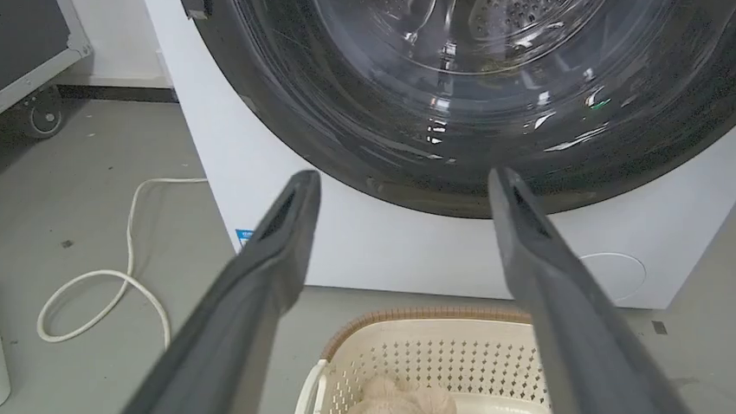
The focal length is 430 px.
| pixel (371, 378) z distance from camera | 51 centimeters |
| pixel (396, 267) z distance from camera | 58 centimeters |
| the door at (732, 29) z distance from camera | 27 centimeters |
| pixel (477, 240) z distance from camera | 52 centimeters |
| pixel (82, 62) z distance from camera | 112 centimeters |
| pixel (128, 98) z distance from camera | 118 centimeters |
